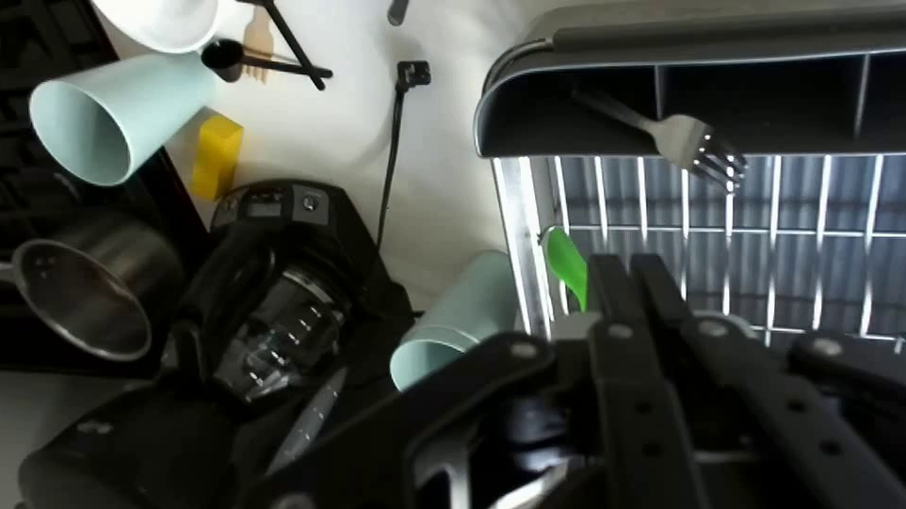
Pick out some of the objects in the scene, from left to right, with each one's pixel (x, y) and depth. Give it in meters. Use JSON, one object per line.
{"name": "light green cup", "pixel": [102, 123], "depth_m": 0.562}
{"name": "yellow sponge", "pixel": [218, 149], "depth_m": 0.634}
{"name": "black spoon", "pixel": [227, 58], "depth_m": 0.587}
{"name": "light green cup", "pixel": [481, 303], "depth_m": 0.567}
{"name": "metal fork", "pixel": [690, 144], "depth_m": 0.355}

